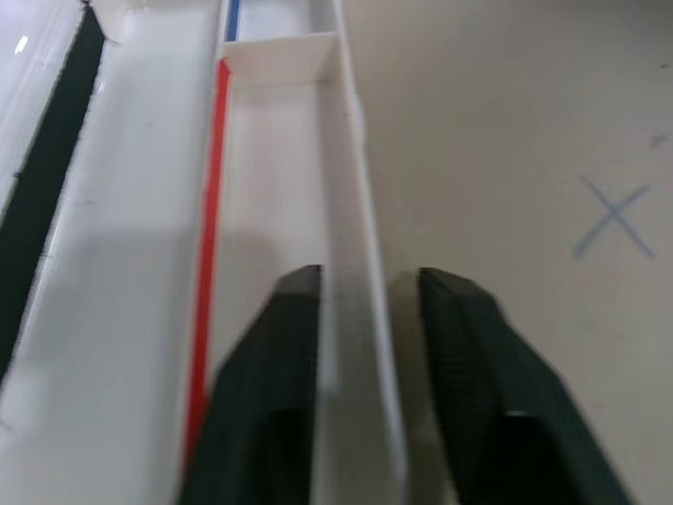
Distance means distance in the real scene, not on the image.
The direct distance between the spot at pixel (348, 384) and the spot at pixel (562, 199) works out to 7.5 centimetres.
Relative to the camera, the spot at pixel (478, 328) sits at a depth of 7.1 centimetres.
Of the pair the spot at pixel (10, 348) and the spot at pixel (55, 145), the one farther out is the spot at pixel (55, 145).
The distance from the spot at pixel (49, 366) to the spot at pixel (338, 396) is 6.7 centimetres.
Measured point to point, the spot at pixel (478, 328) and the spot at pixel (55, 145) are 12.5 centimetres apart.
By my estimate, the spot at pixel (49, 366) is 9.9 centimetres from the camera.
